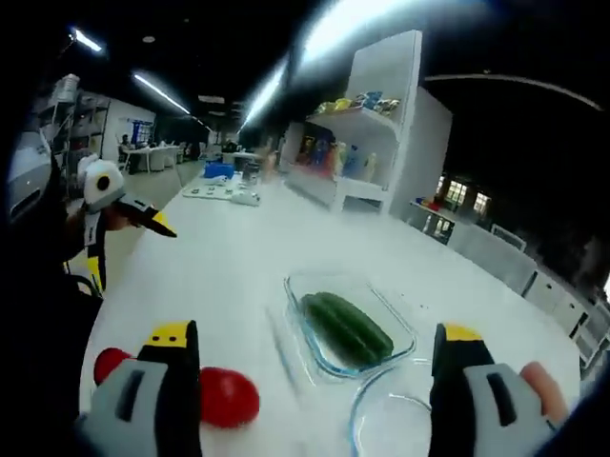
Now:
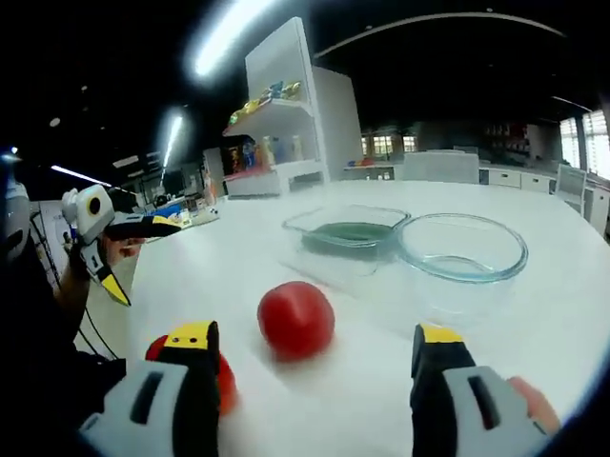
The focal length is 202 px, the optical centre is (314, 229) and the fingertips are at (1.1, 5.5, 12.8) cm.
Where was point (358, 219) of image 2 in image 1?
[370, 311]
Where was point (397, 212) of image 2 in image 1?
[408, 331]
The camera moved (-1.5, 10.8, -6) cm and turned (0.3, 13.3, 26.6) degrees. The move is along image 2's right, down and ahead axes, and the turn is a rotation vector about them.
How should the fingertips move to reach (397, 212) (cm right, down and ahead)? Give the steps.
Same point in image 1: (408, 331)
Lens distortion: too large to triangulate
Depth by eye: about 31.0 cm
Right of the camera: about 13.7 cm
Down from the camera: about -2.7 cm
Offset = (right, down, depth) - fingertips = (13.7, -2.7, 31.0) - (1.1, 5.5, 12.8) = (12.6, -8.2, 18.2) cm
Would the fingertips close on that exact spot? no
